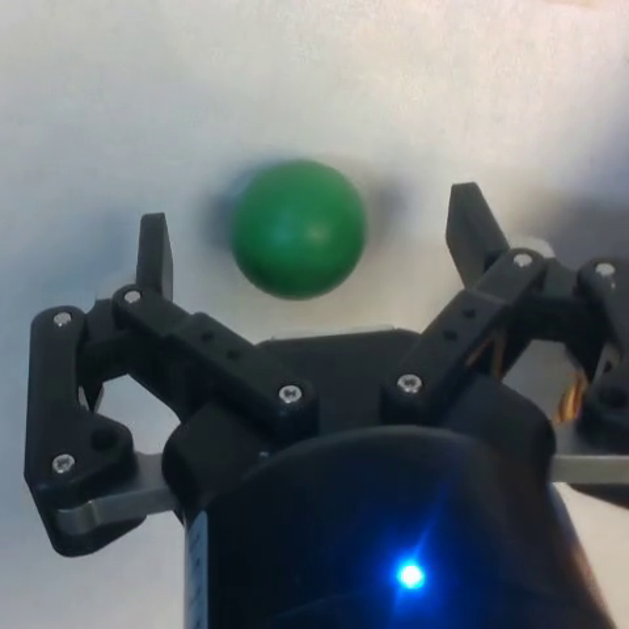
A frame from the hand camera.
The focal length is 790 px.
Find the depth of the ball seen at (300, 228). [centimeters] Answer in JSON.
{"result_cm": 23.3}
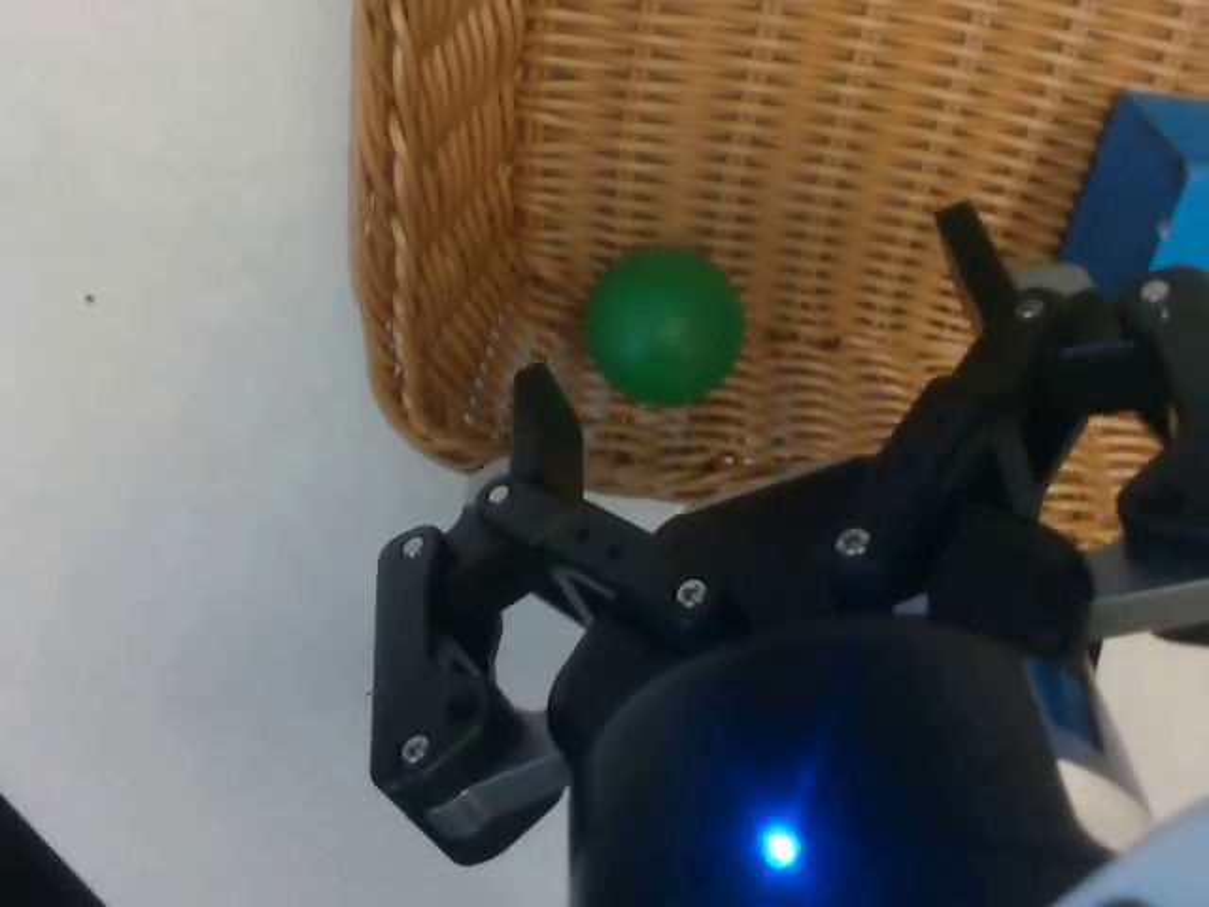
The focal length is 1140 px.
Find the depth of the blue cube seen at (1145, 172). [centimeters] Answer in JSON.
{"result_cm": 27.2}
